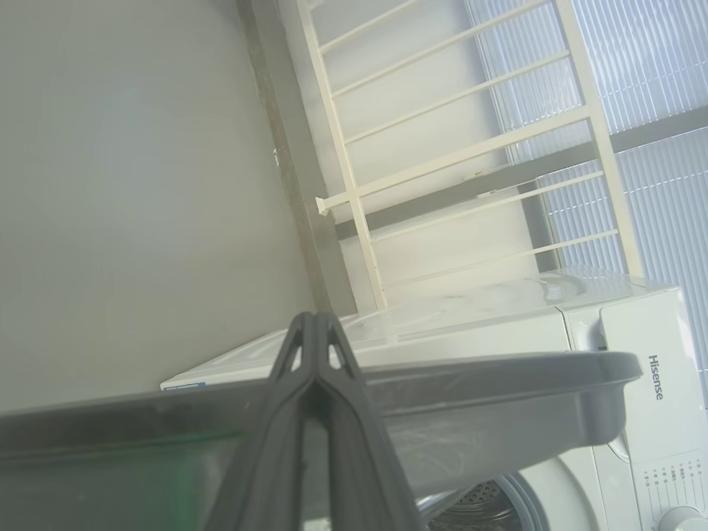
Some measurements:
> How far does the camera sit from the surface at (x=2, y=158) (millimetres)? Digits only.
464
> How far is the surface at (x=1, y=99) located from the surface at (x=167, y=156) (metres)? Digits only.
0.30
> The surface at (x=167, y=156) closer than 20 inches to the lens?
No
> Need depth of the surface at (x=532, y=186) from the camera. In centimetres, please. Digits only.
103
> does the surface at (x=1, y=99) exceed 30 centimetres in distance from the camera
Yes
